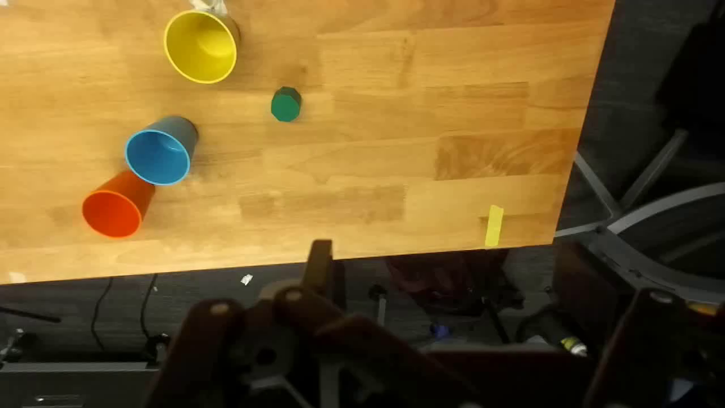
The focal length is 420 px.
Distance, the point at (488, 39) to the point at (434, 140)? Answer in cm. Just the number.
15.7
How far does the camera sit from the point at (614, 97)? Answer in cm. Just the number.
133.5
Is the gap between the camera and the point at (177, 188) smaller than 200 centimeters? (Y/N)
Y.
